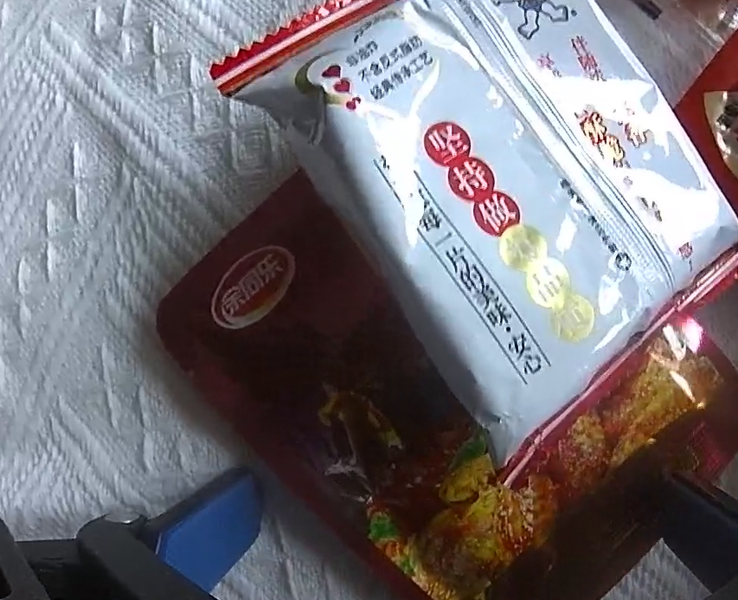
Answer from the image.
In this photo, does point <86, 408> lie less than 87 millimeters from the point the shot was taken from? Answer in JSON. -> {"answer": false}
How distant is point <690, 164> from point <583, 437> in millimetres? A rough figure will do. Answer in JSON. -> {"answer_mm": 67}
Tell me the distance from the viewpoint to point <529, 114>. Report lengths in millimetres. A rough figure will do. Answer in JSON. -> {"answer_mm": 124}
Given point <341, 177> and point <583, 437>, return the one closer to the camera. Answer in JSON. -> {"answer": "point <341, 177>"}
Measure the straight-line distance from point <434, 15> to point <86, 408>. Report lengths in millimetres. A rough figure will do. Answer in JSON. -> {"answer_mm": 129}
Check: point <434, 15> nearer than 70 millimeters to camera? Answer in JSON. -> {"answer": false}
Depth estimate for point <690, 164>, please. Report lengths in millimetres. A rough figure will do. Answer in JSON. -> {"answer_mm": 130}
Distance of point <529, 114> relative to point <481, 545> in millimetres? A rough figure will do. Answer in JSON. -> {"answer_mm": 96}
